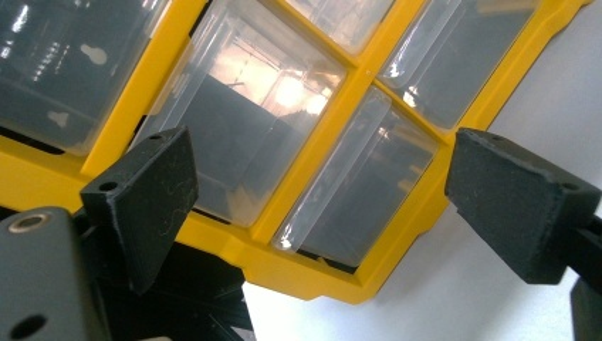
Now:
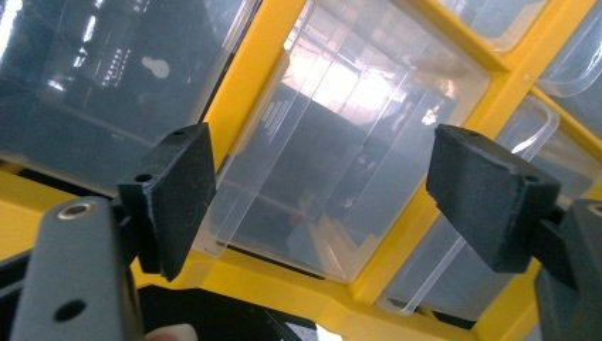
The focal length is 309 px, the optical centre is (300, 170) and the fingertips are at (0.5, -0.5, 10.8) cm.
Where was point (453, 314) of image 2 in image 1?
[340, 261]
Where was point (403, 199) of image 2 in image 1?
[290, 163]
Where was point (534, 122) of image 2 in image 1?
[376, 107]
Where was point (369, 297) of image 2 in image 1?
[265, 237]
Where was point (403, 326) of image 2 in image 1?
[295, 262]
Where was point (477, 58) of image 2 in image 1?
[337, 58]
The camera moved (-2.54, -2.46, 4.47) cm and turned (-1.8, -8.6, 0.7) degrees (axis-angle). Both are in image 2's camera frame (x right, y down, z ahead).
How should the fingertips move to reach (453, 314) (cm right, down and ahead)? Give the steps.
In image 1: (340, 261)
Lens distortion: small
Corrected for the turn = (340, 261) rotated by (1.8, 8.6, -0.7) degrees = (389, 252)
Parallax in x = 389 - 453 = -64 px
Pixels from centre = 389 - 300 = 89 px
Depth = (focal length * move right - pixels from centre * move ahead) / parallax = (309 * (-2.54) - 89 * 4.47) / (-64) = (-784.86 - 397.83) / (-64) = -1182.69 / (-64) = 18.5 cm
Right of the camera ≈ 9.2 cm
Down from the camera ≈ 8.7 cm
Offset = (right, down, depth) - fingertips = (9.2, 8.7, 18.5) - (0.5, -0.5, 10.8) = (8.7, 9.2, 7.7) cm
Is that point where the fingertips would close? no
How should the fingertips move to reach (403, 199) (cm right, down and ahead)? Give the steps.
In image 1: (290, 163)
Lens distortion: small
Corrected for the turn = (290, 163) rotated by (1.8, 8.6, -0.7) degrees = (336, 153)
Parallax in x = 336 - 403 = -67 px
Pixels from centre = 336 - 300 = 36 px
Depth = (focal length * move right - pixels from centre * move ahead) / parallax = (309 * (-2.54) - 36 * 4.47) / (-67) = (-784.86 - 160.92) / (-67) = -945.78 / (-67) = 14.1 cm
Right of the camera = (x - centre x) * depth / focal length = (403 - 300) * 14.1 / 309 = 4.7 cm
Down from the camera = (y - centre y) * depth / focal length = (199 - 170) * 14.1 / 309 = 1.3 cm
Offset = (right, down, depth) - fingertips = (4.7, 1.3, 14.1) - (0.5, -0.5, 10.8) = (4.2, 1.8, 3.3) cm
Is that point where the fingertips would close? no
